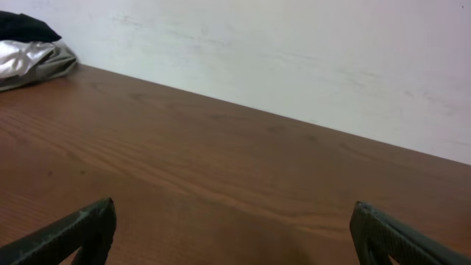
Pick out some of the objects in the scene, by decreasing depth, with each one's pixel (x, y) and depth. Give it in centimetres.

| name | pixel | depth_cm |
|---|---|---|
| silver fabric bag | [59, 61] | 55.5 |
| black cloth | [23, 28] | 51.3 |

